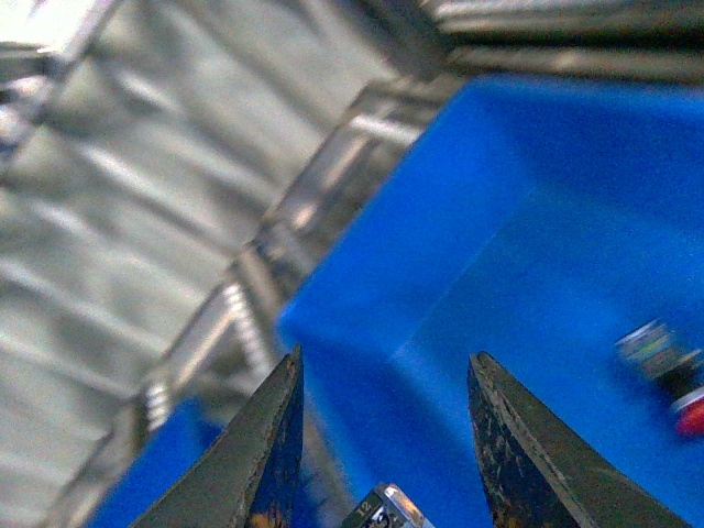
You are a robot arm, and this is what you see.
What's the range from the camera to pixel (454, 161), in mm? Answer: About 485mm from the camera.
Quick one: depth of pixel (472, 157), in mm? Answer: Its depth is about 489mm.
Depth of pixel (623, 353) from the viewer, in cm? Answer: Maybe 33.6cm.
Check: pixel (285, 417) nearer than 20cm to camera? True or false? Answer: true
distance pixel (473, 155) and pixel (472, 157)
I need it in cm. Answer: I'd say 0.3cm.
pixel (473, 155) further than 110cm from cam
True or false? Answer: false
